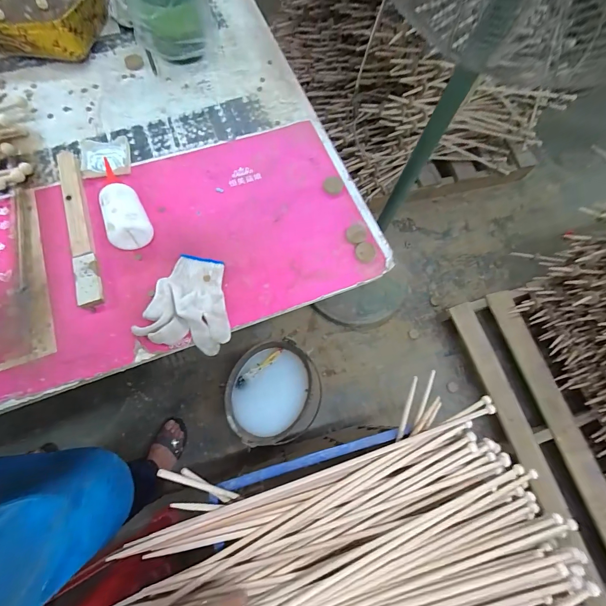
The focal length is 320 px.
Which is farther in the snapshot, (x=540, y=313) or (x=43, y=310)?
(x=540, y=313)

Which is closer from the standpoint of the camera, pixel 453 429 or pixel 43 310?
pixel 43 310

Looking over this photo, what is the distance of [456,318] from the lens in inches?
42.79

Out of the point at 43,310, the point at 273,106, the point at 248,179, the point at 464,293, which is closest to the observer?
the point at 43,310

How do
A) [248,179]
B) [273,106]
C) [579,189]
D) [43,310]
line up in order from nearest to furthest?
[43,310] → [248,179] → [273,106] → [579,189]

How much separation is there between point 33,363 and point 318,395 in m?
0.649

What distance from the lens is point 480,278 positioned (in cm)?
123.2

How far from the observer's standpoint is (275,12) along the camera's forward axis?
1442 millimetres

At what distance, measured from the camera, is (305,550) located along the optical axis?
568 mm

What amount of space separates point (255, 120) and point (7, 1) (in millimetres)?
638

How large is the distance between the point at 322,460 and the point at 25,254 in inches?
25.07

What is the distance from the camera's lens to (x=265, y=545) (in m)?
0.564

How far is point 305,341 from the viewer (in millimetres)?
1119

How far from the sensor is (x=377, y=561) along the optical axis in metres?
0.548

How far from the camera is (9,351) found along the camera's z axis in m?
0.429

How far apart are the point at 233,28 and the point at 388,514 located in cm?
104.1

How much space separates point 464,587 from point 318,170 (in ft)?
2.483

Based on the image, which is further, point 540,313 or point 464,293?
point 464,293

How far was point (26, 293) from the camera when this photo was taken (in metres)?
0.465

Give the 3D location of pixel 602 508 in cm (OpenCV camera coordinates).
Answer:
(85.7, 58.9, 92.2)

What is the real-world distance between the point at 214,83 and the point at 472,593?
1047 mm

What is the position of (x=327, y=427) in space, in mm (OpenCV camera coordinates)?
(80, 403, 1033)

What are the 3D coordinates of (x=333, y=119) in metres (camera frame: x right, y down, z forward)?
(0.113, -0.682, 1.173)
